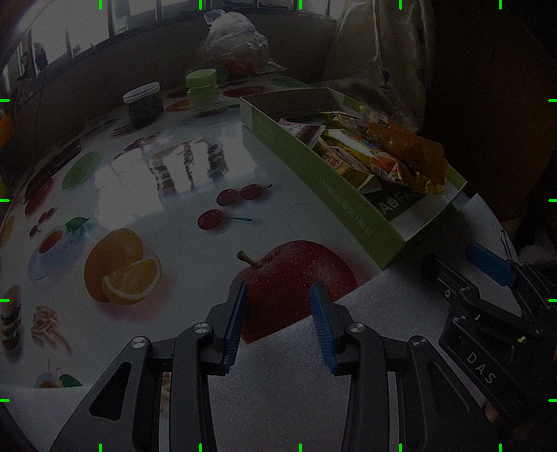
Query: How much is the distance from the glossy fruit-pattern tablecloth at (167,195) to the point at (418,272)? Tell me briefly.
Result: 215 mm
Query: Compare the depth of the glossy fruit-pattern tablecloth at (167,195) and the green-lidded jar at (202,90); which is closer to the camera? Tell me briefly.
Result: Should be the glossy fruit-pattern tablecloth.
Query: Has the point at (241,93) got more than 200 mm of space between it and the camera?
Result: Yes.
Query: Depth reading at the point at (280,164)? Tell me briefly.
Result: I'd estimate 200 mm.
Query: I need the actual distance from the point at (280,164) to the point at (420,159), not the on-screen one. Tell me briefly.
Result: The distance is about 132 mm.
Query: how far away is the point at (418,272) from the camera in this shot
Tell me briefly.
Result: 130 mm, roughly.
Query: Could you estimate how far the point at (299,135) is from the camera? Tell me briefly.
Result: Roughly 172 mm.
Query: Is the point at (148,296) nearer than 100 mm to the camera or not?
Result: No.
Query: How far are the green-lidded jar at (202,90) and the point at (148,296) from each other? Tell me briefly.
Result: It's about 302 mm.
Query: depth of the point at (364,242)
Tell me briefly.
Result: Its depth is about 143 mm.
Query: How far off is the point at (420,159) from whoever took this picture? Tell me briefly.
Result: The point at (420,159) sits about 145 mm away.
